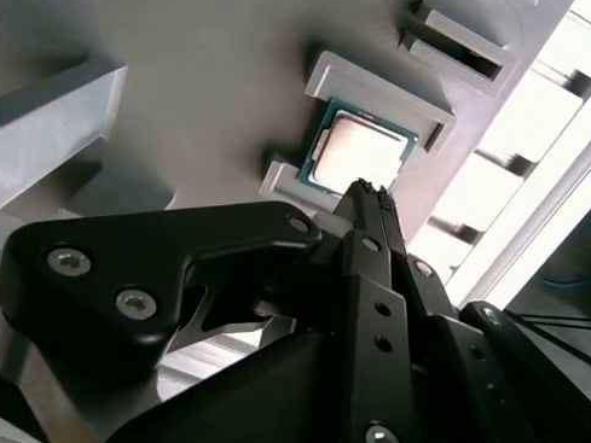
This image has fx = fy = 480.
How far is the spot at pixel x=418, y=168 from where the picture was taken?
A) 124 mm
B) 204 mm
B)
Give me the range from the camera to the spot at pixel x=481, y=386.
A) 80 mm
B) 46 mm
A)
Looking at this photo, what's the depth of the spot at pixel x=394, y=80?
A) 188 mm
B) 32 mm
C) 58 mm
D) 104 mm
A)
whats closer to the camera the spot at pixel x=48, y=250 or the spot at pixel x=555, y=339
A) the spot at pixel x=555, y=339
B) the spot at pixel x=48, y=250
B)
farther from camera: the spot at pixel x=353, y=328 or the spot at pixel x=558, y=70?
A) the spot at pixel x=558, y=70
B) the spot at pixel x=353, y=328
A)
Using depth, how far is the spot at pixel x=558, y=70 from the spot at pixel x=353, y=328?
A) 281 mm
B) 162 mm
B)
